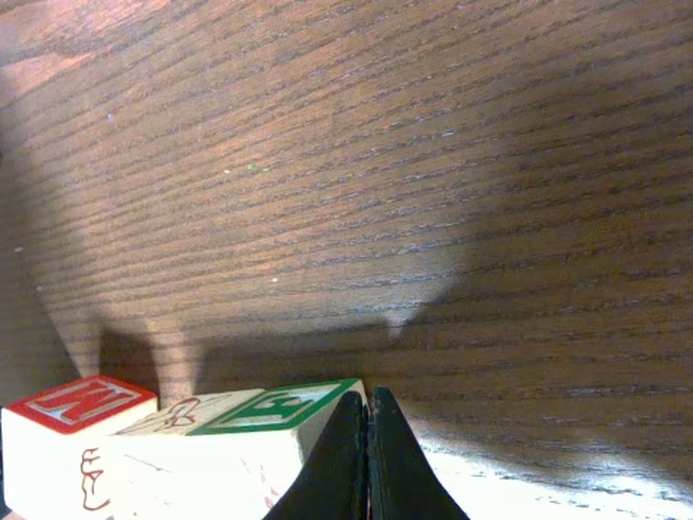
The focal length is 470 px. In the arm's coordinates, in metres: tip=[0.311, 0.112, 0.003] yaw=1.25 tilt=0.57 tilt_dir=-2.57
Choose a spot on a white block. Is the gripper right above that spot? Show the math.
White block: pixel (59, 478)
Spot straight below the gripper: (385, 405)
Offset right in the picture ≈ -0.076 m
Offset up in the picture ≈ -0.023 m
Picture right, in the arm's axes = (cos(yaw), sin(yaw)) = (cos(1.25), sin(1.25)) = (0.315, 0.949)
Picture up, in the arm's axes = (-sin(yaw), cos(yaw)) = (-0.949, 0.315)
Move = offset right × picture right + offset up × picture up = -0.076 × (0.315, 0.949) + (-0.023) × (-0.949, 0.315) = (-0.002, -0.079) m
Target = tip + move = (0.311, 0.112) + (-0.002, -0.079) = (0.309, 0.033) m
Length of the move = √((-0.002)² + (-0.079)²) = 0.079 m
Lined up (within 0.02 m)? 0.079 ≥ 0.02, so no
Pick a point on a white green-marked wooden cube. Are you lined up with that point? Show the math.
White green-marked wooden cube: pixel (210, 457)
Spot straight below the gripper: (385, 405)
Offset right in the picture ≈ -0.024 m
Offset up in the picture ≈ -0.004 m
Picture right, in the arm's axes = (cos(yaw), sin(yaw)) = (cos(1.25), sin(1.25)) = (0.315, 0.949)
Picture up, in the arm's axes = (-sin(yaw), cos(yaw)) = (-0.949, 0.315)
Move = offset right × picture right + offset up × picture up = -0.024 × (0.315, 0.949) + (-0.004) × (-0.949, 0.315) = (-0.004, -0.024) m
Target = tip + move = (0.311, 0.112) + (-0.004, -0.024) = (0.307, 0.088) m
Length of the move = √((-0.004)² + (-0.024)²) = 0.024 m
Lined up (within 0.02 m)? 0.024 ≥ 0.02, so no
